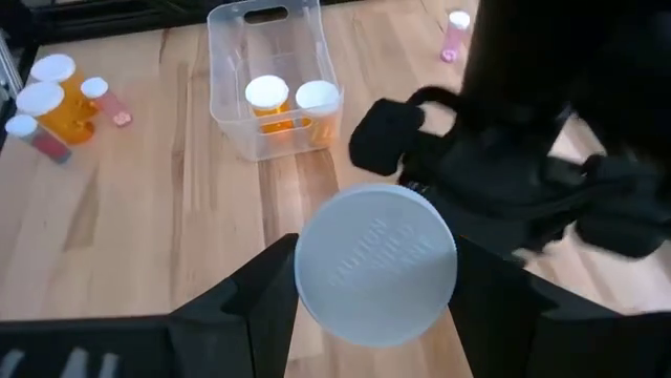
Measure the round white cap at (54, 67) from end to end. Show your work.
Actual span ≈ 4.8 cm
Opposite edges: (33, 65), (75, 69)
Span in the image = √((75 − 33)² + (69 − 65)²) = 42 px
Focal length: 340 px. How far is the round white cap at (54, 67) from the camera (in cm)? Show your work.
Distance = focal length × actual span ÷ span in the image = 340 × 4.8 ÷ 42 = 38.9 cm
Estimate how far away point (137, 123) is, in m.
0.438
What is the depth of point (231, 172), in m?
0.399
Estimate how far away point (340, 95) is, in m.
0.357
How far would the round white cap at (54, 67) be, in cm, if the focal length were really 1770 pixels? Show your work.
Distance = focal length × actual span ÷ span in the image = 1770 × 4.8 ÷ 42 = 202.3 cm
